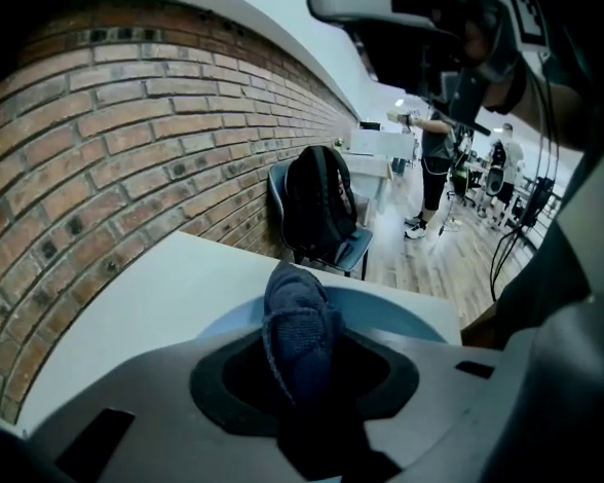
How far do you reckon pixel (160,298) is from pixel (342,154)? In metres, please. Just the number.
1.69
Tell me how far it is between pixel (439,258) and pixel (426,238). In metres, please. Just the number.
0.33
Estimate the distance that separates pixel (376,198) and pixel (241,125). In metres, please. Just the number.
1.36
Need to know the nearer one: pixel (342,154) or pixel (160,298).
pixel (160,298)
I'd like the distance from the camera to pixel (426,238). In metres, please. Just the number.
1.51
